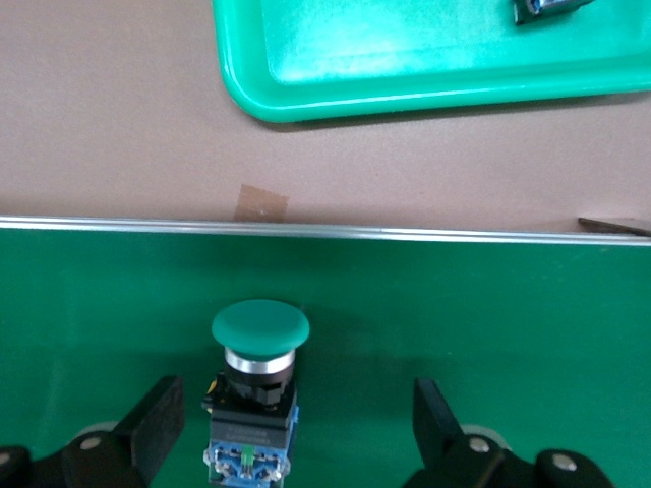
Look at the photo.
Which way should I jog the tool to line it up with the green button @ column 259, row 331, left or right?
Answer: left
